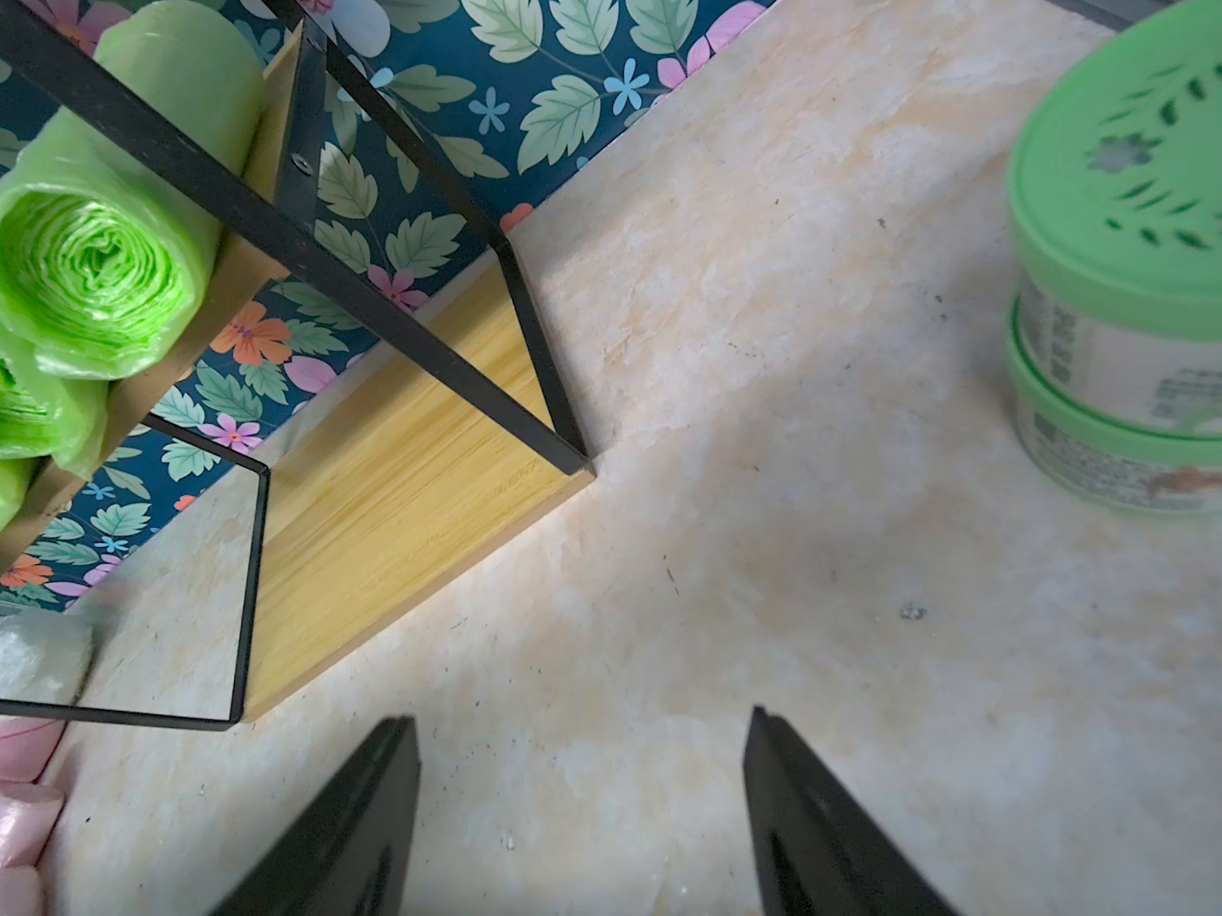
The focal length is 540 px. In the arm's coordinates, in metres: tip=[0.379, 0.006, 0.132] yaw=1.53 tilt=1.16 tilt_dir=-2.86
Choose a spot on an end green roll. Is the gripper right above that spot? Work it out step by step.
End green roll: at (93, 247)
Where the gripper would land: (788, 788)
Error right in the picture ≈ -0.089 m
Error up in the picture ≈ 0.103 m
Picture right, in the arm's axes = (cos(yaw), sin(yaw)) = (cos(1.53), sin(1.53)) = (0.041, 0.999)
Picture up, in the arm's axes = (-sin(yaw), cos(yaw)) = (-0.999, 0.041)
Move = error right * picture right + error up * picture up = -0.089 * (0.041, 0.999) + 0.103 * (-0.999, 0.041) = (-0.107, -0.085) m
Target = tip + move = (0.379, 0.006) + (-0.107, -0.085) = (0.272, -0.079) m
Length of the move = sqrt((-0.107)^2 + (-0.085)^2) = 0.137 m
Lined up (within 0.02 m)? 0.137 >= 0.02, so no
